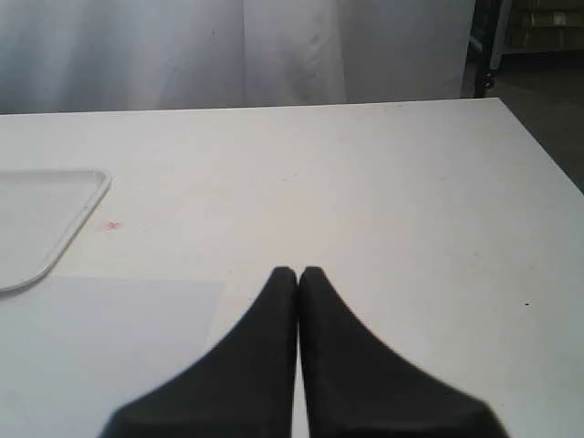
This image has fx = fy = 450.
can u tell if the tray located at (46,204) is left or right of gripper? Should be left.
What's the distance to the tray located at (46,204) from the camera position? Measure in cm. Somewhere near 47.1 cm.
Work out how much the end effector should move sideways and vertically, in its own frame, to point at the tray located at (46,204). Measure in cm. You'd move 25.3 cm to the left and 9.5 cm down.
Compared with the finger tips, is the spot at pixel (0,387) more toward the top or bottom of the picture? The spot at pixel (0,387) is nearer the bottom of the picture than the finger tips.
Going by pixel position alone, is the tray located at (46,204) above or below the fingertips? The tray located at (46,204) appears above the fingertips in the image.
